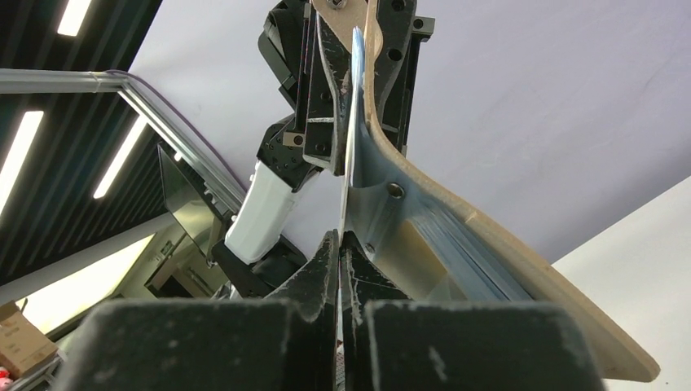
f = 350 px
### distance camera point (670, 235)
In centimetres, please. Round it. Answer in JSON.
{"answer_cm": 48}

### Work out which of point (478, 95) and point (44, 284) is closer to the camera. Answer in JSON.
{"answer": "point (478, 95)"}

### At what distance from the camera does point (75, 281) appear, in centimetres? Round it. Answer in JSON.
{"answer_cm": 396}

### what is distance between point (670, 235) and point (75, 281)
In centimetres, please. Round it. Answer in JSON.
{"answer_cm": 502}

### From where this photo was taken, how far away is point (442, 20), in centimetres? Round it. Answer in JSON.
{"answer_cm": 61}

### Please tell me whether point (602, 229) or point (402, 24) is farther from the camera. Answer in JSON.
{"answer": "point (602, 229)"}

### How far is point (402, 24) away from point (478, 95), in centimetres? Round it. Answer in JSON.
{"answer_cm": 49}

